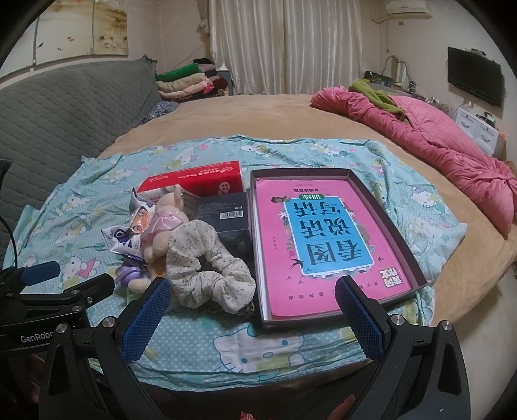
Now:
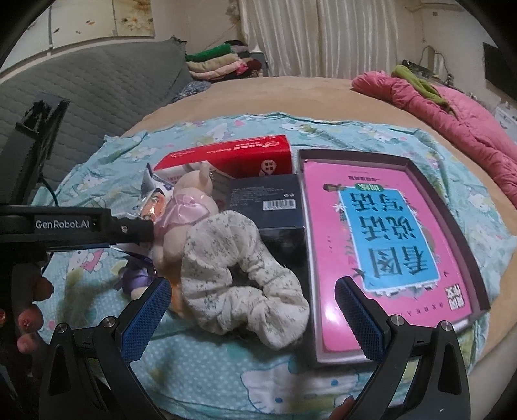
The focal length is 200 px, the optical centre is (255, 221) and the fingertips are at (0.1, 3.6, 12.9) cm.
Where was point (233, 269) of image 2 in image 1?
[201, 258]
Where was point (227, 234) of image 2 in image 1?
[196, 234]
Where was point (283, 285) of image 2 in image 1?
[235, 268]
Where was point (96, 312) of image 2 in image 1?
[94, 308]
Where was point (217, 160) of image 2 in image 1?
[186, 184]
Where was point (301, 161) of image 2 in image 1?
[254, 180]
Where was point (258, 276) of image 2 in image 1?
[218, 263]
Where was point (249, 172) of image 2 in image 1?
[211, 192]
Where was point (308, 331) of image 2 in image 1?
[256, 300]
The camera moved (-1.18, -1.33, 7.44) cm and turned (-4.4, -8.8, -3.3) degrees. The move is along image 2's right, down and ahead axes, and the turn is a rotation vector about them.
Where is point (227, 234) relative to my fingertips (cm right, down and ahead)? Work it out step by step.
Match in image 1: (196, 234)
Lens distortion: small
Without the rotation = (196, 234) rotated by (4.4, 8.8, 3.3) degrees = (228, 216)
Shift in y = 216 − 234 = -18 px
Pixels from centre = 216 − 221 = -5 px
Depth = (focal length × move down − pixels from centre × move ahead) / shift = (200 × (-1.33) − (-5) × 7.44) / (-18) = (-266 − (-37.2)) / (-18) = -228.8 / (-18) = 12.7 cm
Right of the camera = (x − centre x) × depth / focal length = (227 − 255) × 12.7 / 200 = -1.8 cm
Down from the camera = (y − centre y) × depth / focal length = (234 − 221) × 12.7 / 200 = 0.8 cm
From the fingertips = (right, down, depth) − fingertips = (-1.8, 0.8, 12.7) − (0.1, 3.6, 12.9) = (-1.9, -2.8, -0.2) cm
Between the fingers? no
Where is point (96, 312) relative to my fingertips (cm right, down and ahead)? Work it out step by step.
Match in image 1: (94, 308)
Lens distortion: too large to triangulate
Depth ≈ 17.0 cm
Right of the camera ≈ -19.8 cm
Down from the camera ≈ 11.4 cm
From the fingertips = (right, down, depth) − fingertips = (-19.8, 11.4, 17.0) − (0.1, 3.6, 12.9) = (-19.9, 7.8, 4.1) cm
Between the fingers? no
